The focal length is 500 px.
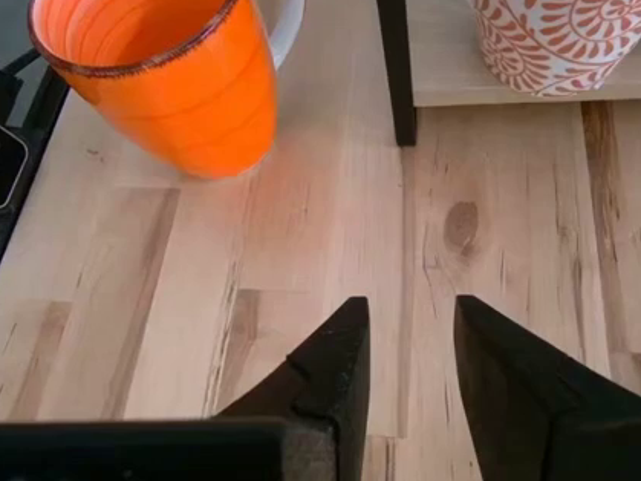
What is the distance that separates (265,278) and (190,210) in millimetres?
61

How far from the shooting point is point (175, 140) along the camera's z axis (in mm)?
225

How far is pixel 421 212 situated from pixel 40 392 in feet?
0.680

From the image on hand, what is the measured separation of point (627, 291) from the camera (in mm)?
219

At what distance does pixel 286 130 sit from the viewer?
29.0cm

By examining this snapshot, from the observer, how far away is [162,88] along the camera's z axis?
0.639 ft

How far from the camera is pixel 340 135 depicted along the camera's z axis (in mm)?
283

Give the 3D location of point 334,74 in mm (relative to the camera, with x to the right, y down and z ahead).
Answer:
(9, -101, 301)

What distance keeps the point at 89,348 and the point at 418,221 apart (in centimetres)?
17.6

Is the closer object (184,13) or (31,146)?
(184,13)

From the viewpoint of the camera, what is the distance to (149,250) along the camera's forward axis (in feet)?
0.902

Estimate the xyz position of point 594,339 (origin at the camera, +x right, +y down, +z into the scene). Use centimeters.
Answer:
(12.4, 4.5, 21.4)

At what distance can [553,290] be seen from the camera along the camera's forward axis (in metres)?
0.226

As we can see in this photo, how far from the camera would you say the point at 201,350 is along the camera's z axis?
0.247m

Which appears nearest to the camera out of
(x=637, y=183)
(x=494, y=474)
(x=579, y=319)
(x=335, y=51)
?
(x=494, y=474)

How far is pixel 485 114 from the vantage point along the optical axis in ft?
0.888

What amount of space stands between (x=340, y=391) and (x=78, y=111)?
31.9 centimetres

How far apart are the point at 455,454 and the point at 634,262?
123 millimetres

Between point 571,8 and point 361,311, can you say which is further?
point 571,8

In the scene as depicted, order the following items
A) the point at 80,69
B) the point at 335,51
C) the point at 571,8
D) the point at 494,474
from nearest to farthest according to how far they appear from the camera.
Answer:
1. the point at 494,474
2. the point at 571,8
3. the point at 80,69
4. the point at 335,51

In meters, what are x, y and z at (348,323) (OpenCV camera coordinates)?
(0.005, 0.015, 0.089)

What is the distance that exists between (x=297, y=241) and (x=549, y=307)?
0.128 metres

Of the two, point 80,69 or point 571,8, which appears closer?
point 571,8
